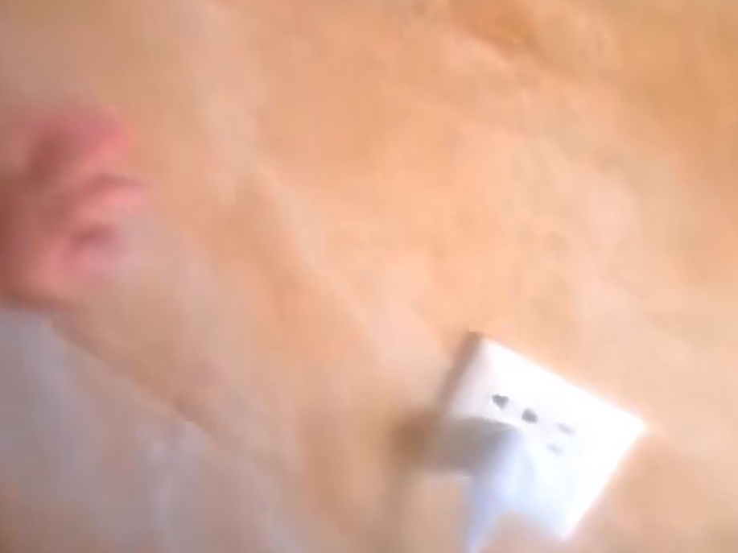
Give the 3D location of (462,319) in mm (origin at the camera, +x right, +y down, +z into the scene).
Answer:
(50, 23, 300)

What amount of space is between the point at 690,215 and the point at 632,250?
0.028m

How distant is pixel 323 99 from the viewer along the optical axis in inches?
12.42

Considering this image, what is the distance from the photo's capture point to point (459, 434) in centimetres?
31.0

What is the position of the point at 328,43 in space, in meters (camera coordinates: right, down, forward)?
(-0.022, -0.127, 0.300)

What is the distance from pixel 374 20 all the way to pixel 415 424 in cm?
22.2

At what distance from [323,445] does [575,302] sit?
18.3 centimetres

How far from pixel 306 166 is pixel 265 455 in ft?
0.648

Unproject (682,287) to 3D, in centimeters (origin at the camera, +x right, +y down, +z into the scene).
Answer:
(14.4, 0.5, 25.5)

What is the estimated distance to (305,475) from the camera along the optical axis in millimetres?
372

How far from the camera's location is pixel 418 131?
0.296 meters

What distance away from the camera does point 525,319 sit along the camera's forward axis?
286 millimetres

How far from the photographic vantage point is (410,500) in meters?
0.337

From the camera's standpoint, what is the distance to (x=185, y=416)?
397 millimetres

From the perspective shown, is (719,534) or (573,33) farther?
(719,534)

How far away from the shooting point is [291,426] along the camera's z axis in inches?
14.41

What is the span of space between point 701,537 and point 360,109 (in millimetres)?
285

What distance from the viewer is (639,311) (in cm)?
26.4

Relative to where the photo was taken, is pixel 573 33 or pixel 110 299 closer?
pixel 573 33

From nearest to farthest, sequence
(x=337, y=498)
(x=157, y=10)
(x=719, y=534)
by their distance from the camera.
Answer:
(x=719, y=534), (x=157, y=10), (x=337, y=498)

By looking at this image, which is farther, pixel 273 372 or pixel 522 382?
pixel 273 372

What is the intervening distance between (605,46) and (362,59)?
0.398 feet

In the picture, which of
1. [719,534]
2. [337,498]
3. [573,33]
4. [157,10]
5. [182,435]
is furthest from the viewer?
[182,435]
